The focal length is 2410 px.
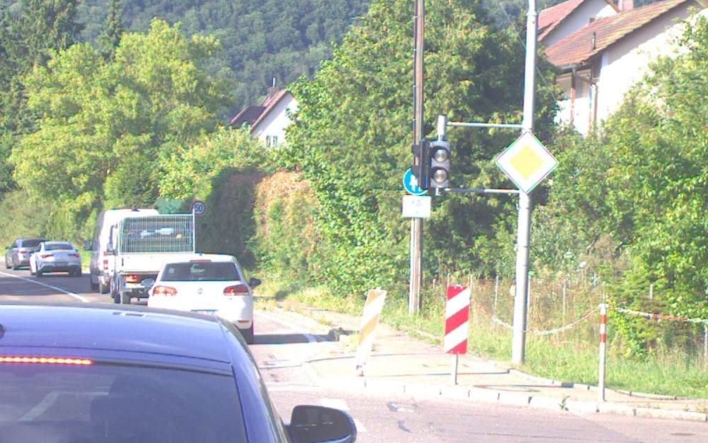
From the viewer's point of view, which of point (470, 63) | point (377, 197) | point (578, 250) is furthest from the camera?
point (377, 197)

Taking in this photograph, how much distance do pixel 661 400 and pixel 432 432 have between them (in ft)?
20.9

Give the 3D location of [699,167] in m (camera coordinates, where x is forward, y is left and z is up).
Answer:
(28.39, -4.05, 0.63)

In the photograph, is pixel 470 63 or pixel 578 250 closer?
pixel 578 250

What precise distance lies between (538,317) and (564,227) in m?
2.12

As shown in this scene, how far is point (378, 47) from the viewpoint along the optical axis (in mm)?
54834

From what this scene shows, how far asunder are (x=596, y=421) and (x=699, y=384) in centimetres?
479

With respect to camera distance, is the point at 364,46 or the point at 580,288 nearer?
the point at 580,288

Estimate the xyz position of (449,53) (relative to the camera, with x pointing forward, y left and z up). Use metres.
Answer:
(53.03, -2.09, 3.65)

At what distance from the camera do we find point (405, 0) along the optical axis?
54.3m

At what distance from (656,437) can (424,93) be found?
3127cm

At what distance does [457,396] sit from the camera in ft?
86.3

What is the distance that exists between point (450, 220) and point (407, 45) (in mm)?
4376

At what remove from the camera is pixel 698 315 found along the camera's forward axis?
97.9ft

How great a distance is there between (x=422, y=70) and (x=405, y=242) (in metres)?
4.36

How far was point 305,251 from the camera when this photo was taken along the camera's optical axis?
72.6 m

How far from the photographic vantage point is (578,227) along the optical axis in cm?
4551

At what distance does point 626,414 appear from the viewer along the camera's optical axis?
25330mm

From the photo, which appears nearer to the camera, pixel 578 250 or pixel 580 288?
pixel 580 288

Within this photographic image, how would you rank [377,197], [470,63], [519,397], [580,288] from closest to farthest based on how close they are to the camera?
[519,397]
[580,288]
[470,63]
[377,197]

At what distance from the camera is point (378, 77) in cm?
5415

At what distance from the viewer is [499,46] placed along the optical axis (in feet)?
175

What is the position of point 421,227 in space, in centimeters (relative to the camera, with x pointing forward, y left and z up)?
(5457, -154, -14)
